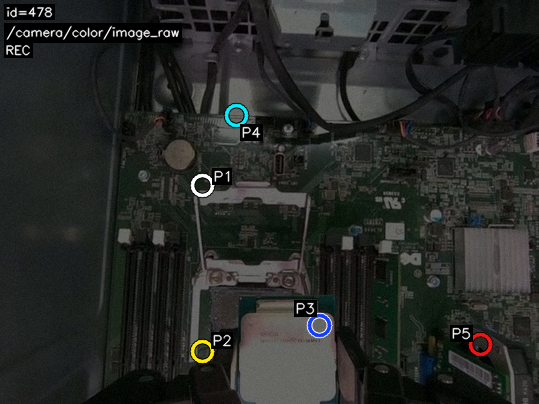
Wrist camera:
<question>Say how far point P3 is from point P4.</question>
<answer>14.5 centimetres</answer>
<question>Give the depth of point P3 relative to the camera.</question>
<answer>15.0 centimetres</answer>
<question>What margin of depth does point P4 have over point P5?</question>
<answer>5.7 centimetres</answer>
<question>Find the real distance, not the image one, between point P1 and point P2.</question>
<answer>10.7 centimetres</answer>
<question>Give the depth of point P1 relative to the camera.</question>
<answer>22.1 centimetres</answer>
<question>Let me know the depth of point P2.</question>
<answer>21.0 centimetres</answer>
